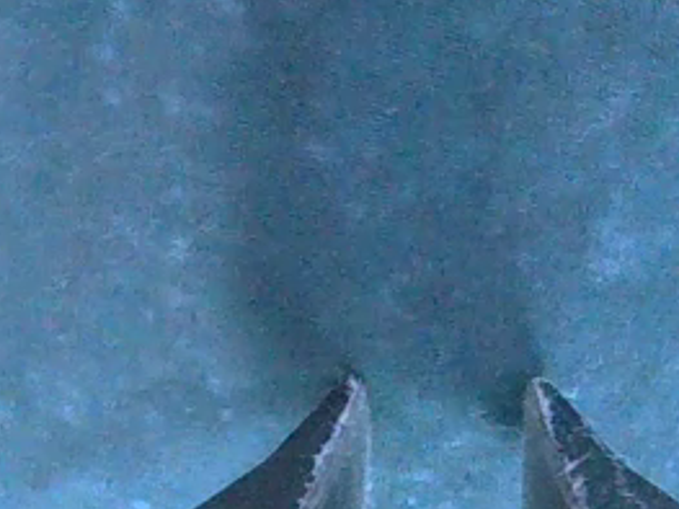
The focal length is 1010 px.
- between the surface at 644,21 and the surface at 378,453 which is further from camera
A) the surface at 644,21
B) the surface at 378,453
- B) the surface at 378,453
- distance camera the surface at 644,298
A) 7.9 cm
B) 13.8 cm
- B) 13.8 cm
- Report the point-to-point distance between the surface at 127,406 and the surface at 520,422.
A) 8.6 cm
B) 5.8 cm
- B) 5.8 cm
